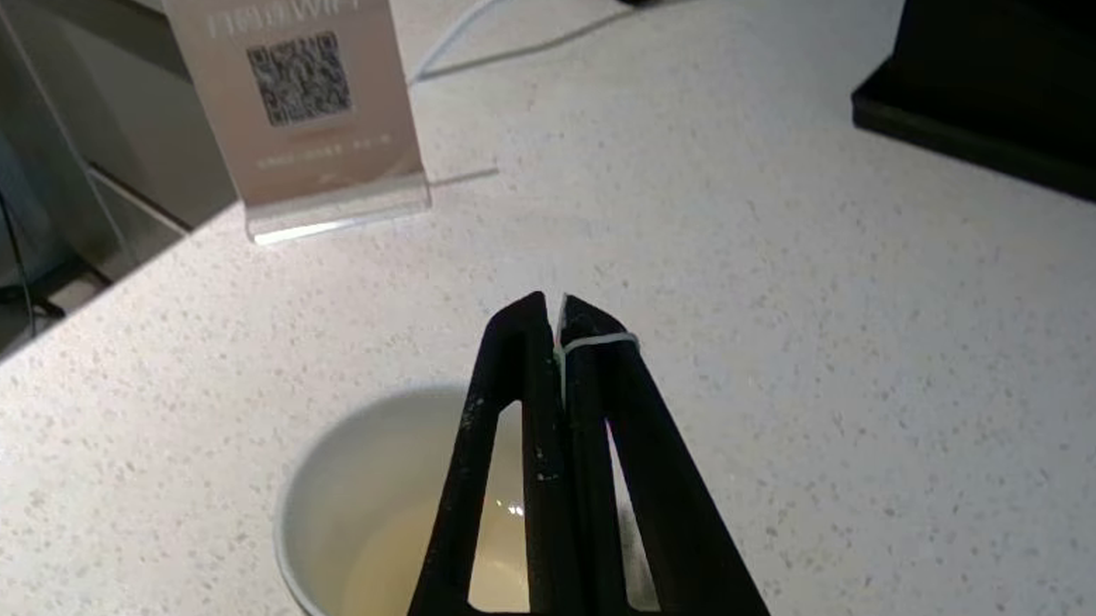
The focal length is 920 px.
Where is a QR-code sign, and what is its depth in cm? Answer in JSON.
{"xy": [301, 80], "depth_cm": 42.9}
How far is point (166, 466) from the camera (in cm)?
37.9
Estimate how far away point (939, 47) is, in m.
0.428
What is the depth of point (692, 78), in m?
0.521
